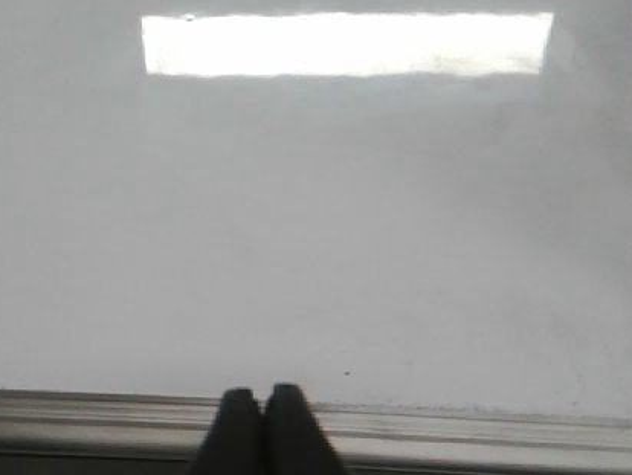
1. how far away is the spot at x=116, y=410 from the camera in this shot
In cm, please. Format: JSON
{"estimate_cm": 26.7}
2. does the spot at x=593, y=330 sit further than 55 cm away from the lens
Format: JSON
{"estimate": false}
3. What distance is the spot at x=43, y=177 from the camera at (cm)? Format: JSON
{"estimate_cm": 28.9}
